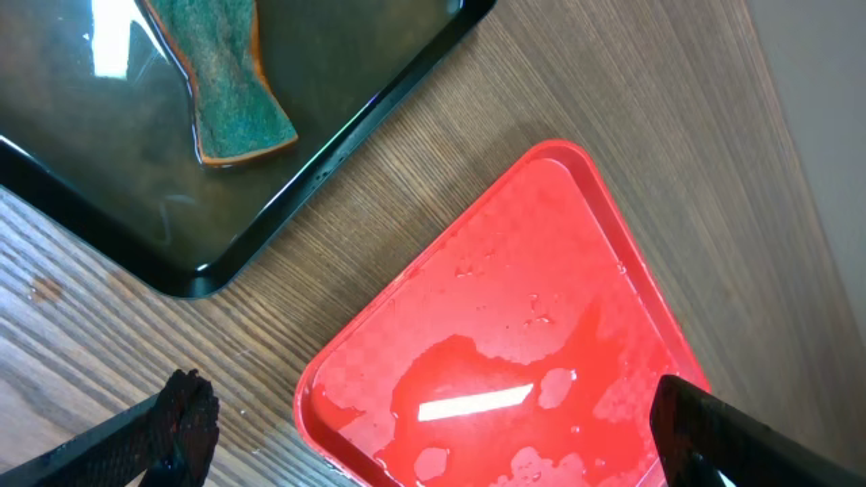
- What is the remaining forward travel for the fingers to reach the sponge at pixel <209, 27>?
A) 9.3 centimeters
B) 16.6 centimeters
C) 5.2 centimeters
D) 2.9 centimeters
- B) 16.6 centimeters
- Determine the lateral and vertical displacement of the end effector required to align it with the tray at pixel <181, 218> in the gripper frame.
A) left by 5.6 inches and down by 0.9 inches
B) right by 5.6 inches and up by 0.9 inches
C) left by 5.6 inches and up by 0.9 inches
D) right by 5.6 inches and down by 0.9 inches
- A) left by 5.6 inches and down by 0.9 inches
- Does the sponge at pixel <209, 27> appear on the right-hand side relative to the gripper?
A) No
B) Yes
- A) No
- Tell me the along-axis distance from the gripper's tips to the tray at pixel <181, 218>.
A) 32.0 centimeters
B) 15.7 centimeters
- B) 15.7 centimeters
